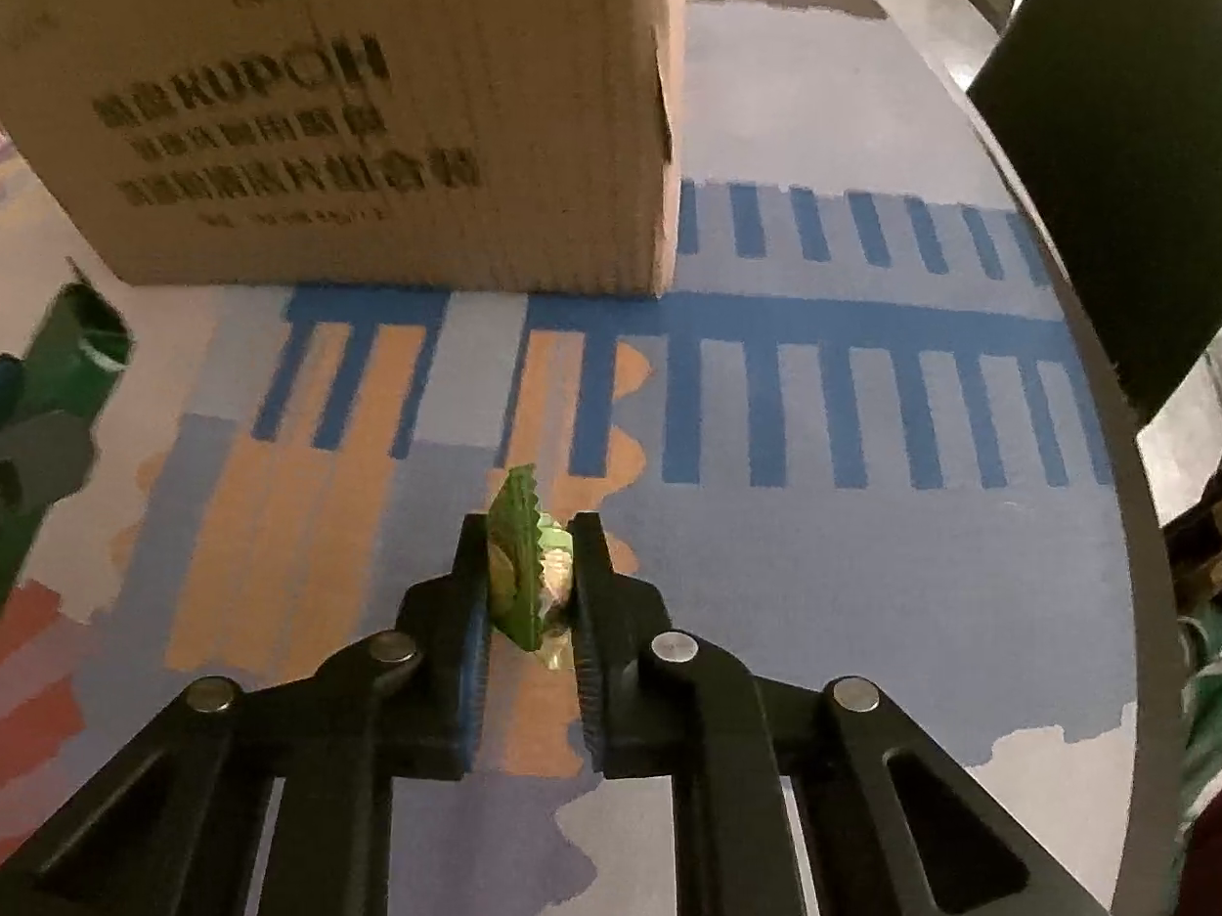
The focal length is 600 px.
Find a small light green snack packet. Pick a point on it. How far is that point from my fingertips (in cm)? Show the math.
Where the fingertips would meet: at (534, 534), depth ≈ 12.9 cm
Small light green snack packet: at (529, 545), depth ≈ 9.8 cm
Forward = object depth - fingertip depth = 9.8 - 12.9 = -3.1 cm
Right of the fingertips ≈ -0.1 cm
Down from the fingertips ≈ -0.7 cm
Distance = √(forward² + right² + down²) = √((-3.1)² + (-0.1)² + (-0.7)²) = 3.2 cm
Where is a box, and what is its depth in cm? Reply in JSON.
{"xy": [382, 28], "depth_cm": 11.0}
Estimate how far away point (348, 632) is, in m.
0.14
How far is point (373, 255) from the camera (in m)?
0.18
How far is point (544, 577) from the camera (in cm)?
9.8
